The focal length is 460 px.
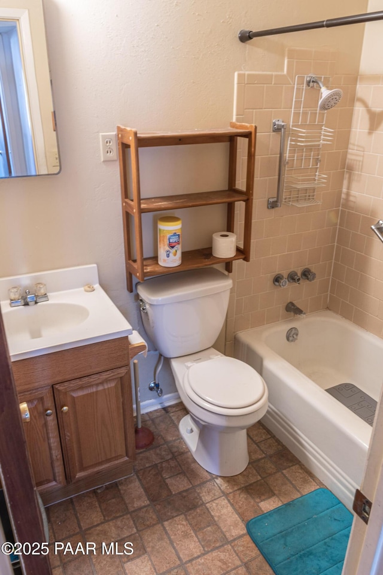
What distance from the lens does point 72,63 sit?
1.73 m

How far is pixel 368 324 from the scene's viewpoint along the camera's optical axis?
2514 mm

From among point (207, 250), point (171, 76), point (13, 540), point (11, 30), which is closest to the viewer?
point (13, 540)

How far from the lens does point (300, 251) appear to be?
2564 mm

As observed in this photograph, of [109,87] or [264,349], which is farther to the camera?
[264,349]

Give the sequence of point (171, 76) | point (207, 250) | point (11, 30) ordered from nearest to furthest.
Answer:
1. point (11, 30)
2. point (171, 76)
3. point (207, 250)

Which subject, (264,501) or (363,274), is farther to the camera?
(363,274)

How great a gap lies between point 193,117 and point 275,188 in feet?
1.89

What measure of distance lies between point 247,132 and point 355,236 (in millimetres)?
932

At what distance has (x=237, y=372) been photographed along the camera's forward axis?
202cm

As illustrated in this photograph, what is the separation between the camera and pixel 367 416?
7.59 feet

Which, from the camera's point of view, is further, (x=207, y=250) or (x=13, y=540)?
(x=207, y=250)

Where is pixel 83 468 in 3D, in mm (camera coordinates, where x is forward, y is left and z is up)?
(1873, 442, -738)

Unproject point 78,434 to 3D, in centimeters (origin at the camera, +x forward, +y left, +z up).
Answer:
(179, 44, -58)

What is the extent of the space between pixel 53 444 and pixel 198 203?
3.71ft

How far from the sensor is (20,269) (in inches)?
75.2

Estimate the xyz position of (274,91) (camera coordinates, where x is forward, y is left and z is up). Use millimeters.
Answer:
(2148, -391, 919)

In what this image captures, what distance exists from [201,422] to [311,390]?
53 centimetres

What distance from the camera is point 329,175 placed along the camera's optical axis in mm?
2463

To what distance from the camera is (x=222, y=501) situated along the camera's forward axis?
6.37 feet

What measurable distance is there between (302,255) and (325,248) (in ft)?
0.55

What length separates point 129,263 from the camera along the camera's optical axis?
2.05 m

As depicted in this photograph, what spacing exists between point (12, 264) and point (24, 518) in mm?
1382
